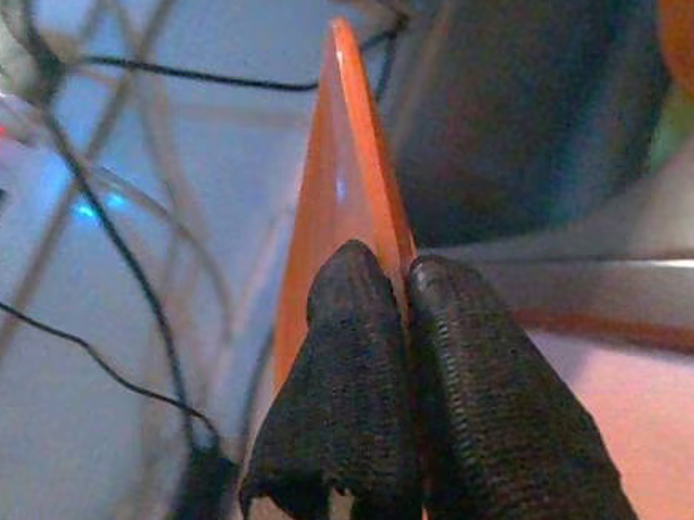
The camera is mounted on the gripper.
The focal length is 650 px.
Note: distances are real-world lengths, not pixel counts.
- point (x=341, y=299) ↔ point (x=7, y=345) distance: 0.49 m
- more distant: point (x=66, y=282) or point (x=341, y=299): point (x=66, y=282)
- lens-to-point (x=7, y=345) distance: 0.49 m
